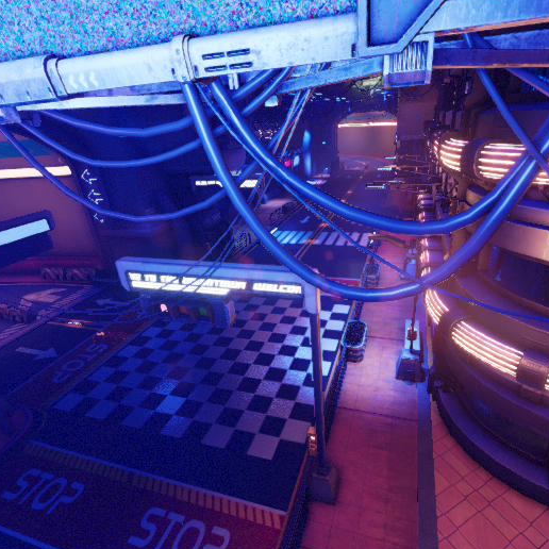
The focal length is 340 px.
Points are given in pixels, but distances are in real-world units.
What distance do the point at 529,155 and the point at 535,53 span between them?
973 millimetres

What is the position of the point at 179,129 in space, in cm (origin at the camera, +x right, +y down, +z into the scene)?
(-149, -230, 558)

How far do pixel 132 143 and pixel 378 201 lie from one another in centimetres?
3114

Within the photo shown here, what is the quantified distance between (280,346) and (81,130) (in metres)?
17.8

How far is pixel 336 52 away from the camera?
2.31m

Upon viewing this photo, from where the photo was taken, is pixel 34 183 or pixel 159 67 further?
pixel 34 183

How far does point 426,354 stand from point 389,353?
1.62m

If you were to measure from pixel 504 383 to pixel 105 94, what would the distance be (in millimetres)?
11550

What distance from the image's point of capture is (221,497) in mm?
10535

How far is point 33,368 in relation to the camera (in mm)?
17868

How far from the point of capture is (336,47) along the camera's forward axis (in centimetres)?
229

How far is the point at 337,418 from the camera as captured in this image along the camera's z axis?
41.1ft

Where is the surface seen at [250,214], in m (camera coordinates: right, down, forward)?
(-0.33, -0.87, 5.01)

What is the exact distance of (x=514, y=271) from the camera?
336 inches

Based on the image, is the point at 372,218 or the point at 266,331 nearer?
the point at 372,218

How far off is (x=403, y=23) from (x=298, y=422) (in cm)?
1288

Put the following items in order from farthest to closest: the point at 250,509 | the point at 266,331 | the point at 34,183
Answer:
the point at 34,183 > the point at 266,331 > the point at 250,509

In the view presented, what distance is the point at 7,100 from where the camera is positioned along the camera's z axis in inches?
134

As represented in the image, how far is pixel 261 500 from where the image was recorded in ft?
33.7

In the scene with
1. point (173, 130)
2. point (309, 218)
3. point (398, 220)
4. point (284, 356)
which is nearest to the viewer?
point (398, 220)

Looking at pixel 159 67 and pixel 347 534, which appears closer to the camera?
pixel 159 67

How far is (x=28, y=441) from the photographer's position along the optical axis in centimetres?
1355

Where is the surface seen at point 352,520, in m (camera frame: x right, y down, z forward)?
(2.20, 6.89, 9.23)
